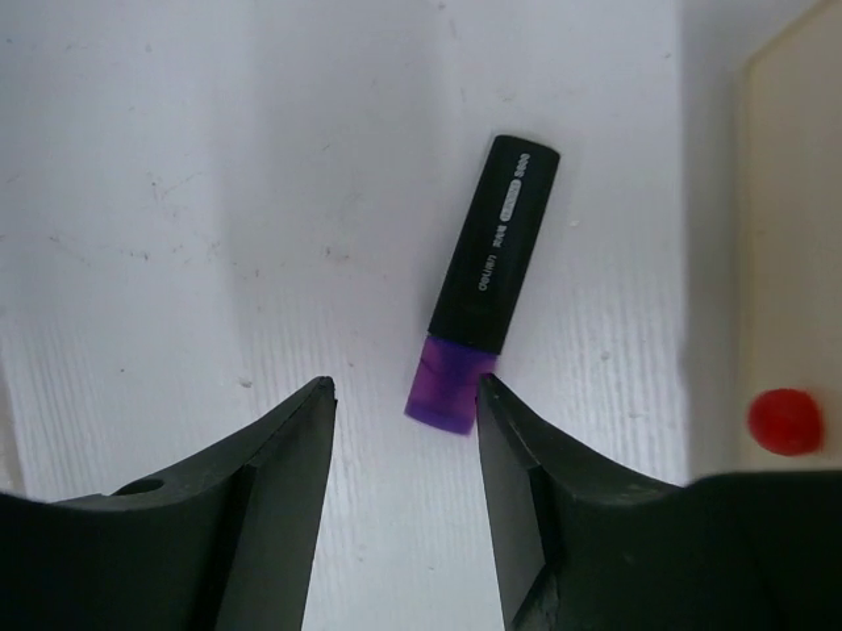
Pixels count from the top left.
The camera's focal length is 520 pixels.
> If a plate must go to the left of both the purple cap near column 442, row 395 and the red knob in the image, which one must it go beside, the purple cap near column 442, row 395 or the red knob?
the purple cap
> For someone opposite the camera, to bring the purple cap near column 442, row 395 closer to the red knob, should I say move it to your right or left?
left
